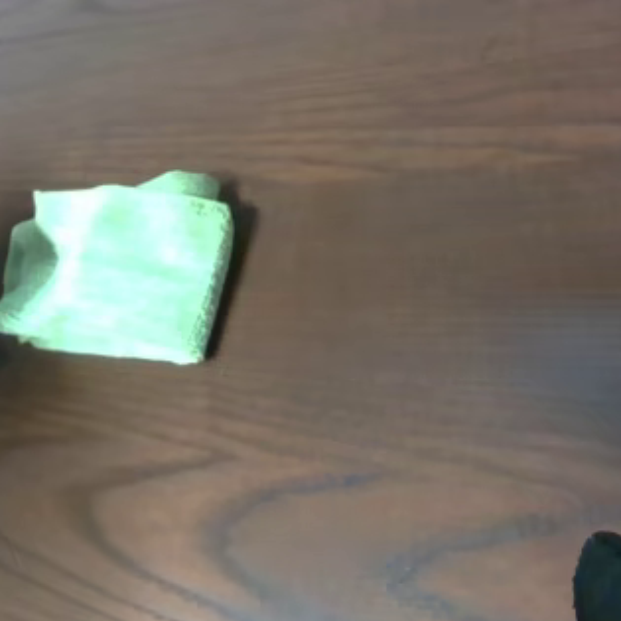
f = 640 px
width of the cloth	0.107 meters
